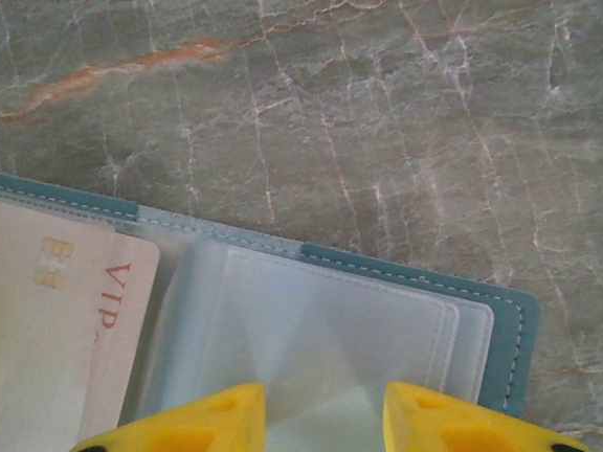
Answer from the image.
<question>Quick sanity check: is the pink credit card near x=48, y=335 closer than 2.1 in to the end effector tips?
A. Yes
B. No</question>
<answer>B. No</answer>
